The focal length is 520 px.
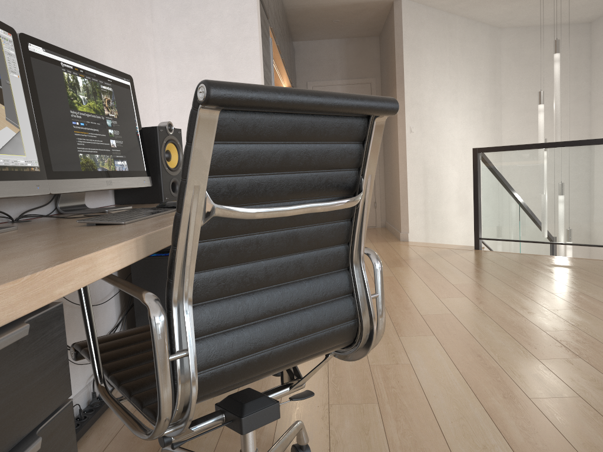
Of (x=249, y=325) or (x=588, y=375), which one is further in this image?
(x=588, y=375)

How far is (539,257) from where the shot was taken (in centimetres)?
460

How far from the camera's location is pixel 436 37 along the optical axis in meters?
6.21

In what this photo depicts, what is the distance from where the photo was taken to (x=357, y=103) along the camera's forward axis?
38.3 inches

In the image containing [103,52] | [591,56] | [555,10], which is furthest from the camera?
[591,56]

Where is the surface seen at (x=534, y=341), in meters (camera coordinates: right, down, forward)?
(1.10, 0.54, 2.47)

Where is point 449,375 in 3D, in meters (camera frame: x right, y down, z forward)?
(0.60, 0.61, 2.11)

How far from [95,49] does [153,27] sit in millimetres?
862

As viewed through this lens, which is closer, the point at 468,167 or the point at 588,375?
the point at 588,375

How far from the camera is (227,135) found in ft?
2.81

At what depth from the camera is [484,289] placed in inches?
139

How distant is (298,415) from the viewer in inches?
72.2

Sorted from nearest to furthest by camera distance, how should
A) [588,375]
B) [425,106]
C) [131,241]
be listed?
[131,241] → [588,375] → [425,106]

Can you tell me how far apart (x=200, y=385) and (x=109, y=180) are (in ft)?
3.76

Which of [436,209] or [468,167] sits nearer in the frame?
[436,209]

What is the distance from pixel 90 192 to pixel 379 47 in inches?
240

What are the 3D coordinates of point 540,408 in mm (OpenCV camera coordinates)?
(822, 627, 1798)

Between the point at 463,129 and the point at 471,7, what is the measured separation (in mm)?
1453

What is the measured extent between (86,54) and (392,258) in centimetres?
346

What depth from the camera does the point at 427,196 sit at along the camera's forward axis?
20.4 feet

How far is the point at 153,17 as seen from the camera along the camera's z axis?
2.95 meters

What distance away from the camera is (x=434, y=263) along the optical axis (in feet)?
14.9

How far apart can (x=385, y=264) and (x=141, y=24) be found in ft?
9.30
